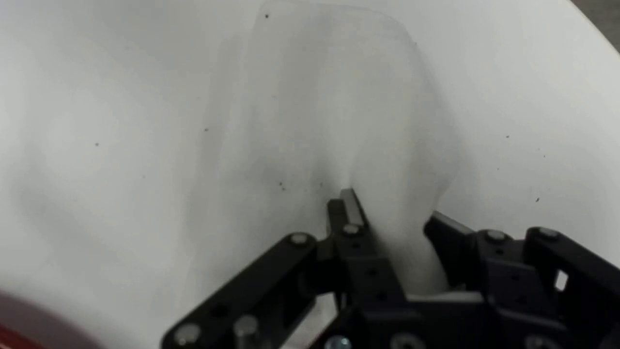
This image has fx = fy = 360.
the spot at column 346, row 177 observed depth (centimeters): 15.9
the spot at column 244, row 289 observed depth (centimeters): 9.5
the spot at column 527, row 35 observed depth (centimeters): 19.2
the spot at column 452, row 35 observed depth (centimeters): 18.7
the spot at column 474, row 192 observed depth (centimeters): 19.4
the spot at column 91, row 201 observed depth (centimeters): 16.8
